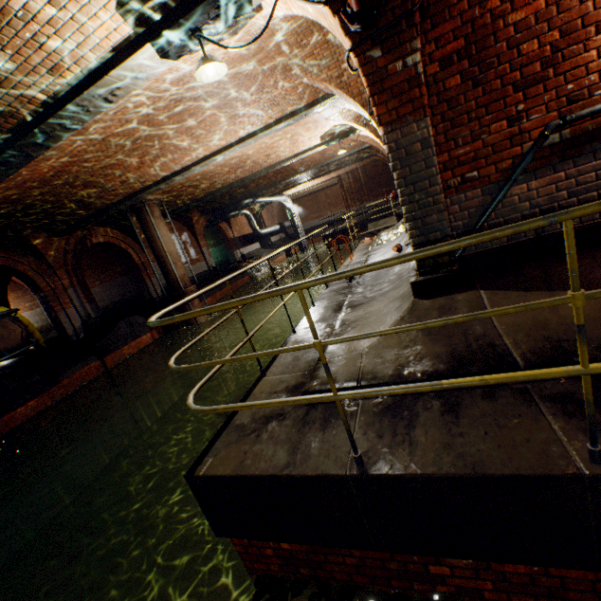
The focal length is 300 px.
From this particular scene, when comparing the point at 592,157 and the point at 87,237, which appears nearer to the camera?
the point at 592,157

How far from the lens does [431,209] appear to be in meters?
3.23

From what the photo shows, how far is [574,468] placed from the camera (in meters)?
1.58

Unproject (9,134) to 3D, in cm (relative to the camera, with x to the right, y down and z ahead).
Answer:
(-467, -266, 485)

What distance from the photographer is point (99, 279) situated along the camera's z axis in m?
19.2

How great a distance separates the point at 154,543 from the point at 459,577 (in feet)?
30.9

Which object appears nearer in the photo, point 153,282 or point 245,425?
point 245,425

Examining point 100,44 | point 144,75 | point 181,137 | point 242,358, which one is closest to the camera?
point 242,358

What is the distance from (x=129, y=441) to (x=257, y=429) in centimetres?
1228

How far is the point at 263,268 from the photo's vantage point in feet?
83.9

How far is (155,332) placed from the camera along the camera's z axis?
47.0 feet

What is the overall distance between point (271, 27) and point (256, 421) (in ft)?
19.7

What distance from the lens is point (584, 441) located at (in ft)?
5.57

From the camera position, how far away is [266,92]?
7116mm

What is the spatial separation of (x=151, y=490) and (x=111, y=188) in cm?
1012

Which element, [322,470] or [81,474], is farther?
[81,474]

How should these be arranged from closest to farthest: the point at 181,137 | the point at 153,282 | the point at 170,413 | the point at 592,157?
the point at 592,157, the point at 181,137, the point at 170,413, the point at 153,282

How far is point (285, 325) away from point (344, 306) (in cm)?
1779

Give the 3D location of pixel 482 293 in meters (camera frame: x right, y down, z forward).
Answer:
(1.90, -0.07, 3.16)

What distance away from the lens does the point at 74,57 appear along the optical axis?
3.87 meters

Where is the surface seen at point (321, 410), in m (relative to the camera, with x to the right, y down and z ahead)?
(0.19, 1.01, 2.76)

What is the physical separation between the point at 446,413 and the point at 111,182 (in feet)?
35.7

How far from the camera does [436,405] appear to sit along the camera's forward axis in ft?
7.69
